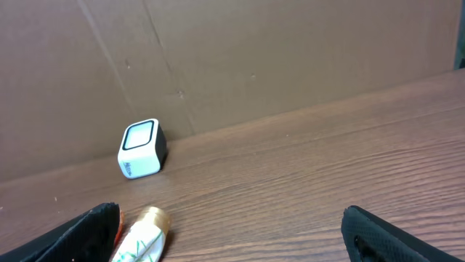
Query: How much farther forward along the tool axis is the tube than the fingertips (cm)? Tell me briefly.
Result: I'd say 12.7 centimeters.
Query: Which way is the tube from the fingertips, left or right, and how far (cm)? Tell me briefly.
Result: 10.9 centimeters left, more or less.
